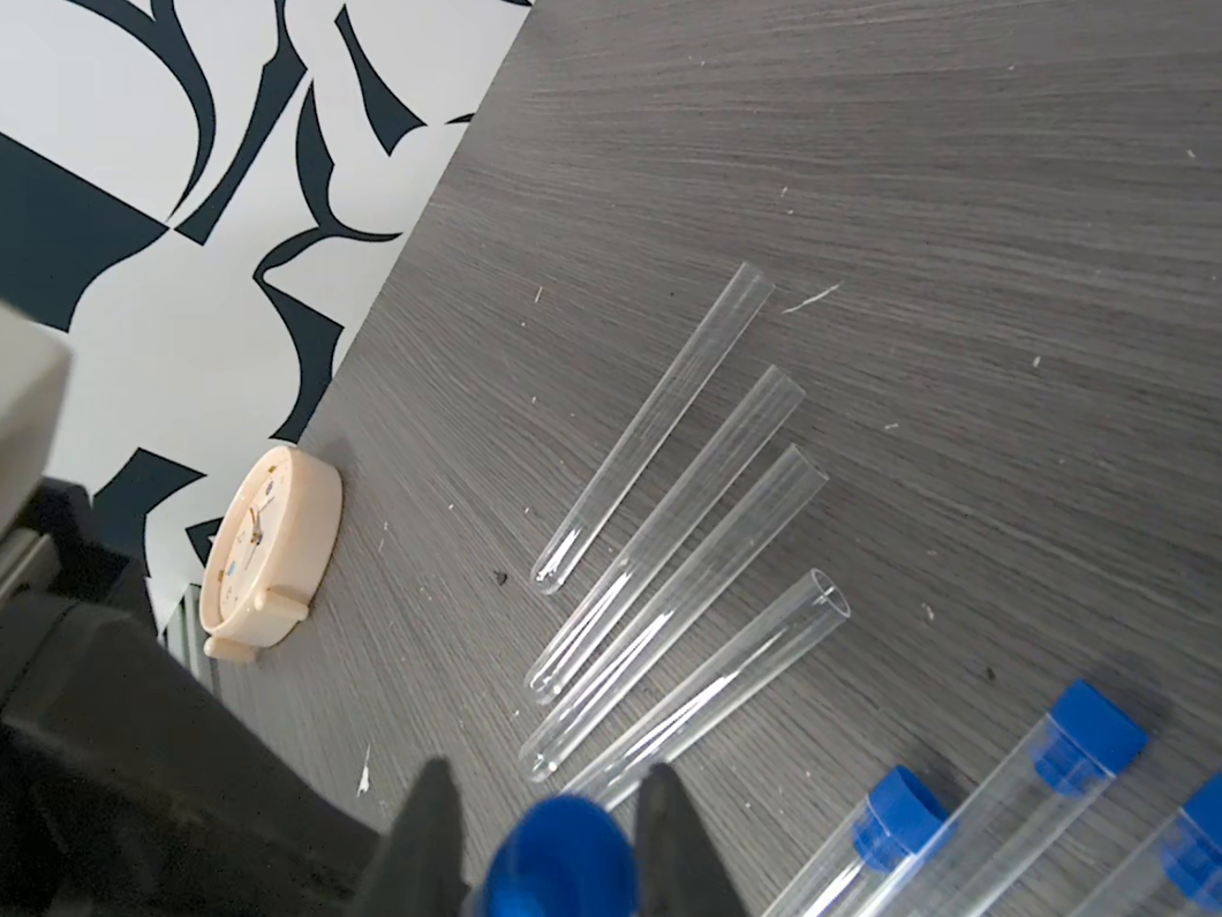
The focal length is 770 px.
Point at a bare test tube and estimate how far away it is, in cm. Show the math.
Position in the image: (768, 401)
Edges: (531, 695), (790, 377)
Size in pixels = sqrt((790 - 531)^2 + (695 - 377)^2) = 410 px
Real size: about 15.6 cm
Depth = focal length * real size / size in pixels = 770 * 15.6 / 410 = 29.3 cm
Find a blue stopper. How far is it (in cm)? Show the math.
Position in the image: (906, 816)
Edges: (860, 856), (927, 789)
Size in pixels = sqrt((927 - 860)^2 + (856 - 789)^2) = 95 px
Real size: about 2.4 cm
Depth = focal length * real size / size in pixels = 770 * 2.4 / 95 = 19.5 cm
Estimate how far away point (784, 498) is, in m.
0.257
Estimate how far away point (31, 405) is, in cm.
7.0
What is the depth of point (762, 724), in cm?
23.4
